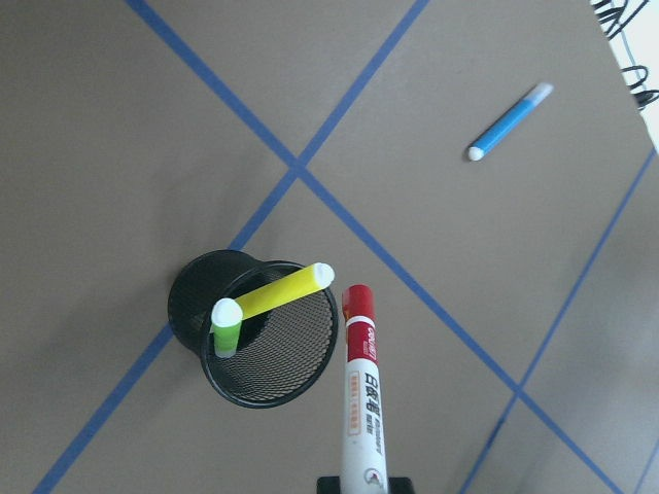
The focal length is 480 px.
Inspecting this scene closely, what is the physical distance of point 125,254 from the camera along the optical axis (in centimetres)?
32.8

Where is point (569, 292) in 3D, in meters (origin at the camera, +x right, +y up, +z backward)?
(0.306, -0.056, -0.607)

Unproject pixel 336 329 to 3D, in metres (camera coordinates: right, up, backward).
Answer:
(0.004, -0.053, -0.315)

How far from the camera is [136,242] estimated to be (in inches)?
13.02

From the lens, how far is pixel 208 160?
0.350 m

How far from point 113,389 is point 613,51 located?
664 millimetres

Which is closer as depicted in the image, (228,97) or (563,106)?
(228,97)

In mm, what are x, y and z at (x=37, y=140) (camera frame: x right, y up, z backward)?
(-180, 67, -294)

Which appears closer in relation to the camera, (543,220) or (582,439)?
(543,220)

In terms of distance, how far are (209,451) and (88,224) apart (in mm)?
197

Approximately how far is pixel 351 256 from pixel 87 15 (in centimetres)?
26.4

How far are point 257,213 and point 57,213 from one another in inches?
5.41

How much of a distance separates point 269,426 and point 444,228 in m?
0.250

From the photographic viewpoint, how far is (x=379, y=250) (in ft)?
1.449

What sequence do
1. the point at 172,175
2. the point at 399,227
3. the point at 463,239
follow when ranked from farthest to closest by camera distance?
the point at 463,239
the point at 399,227
the point at 172,175

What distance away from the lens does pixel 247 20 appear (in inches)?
13.90

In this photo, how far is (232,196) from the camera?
36.3cm

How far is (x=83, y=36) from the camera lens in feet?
0.985

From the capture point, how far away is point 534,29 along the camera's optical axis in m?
0.515

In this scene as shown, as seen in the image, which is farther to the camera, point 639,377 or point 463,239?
point 639,377

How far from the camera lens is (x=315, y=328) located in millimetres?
326

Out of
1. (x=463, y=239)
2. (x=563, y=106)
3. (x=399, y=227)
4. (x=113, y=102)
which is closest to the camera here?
(x=113, y=102)
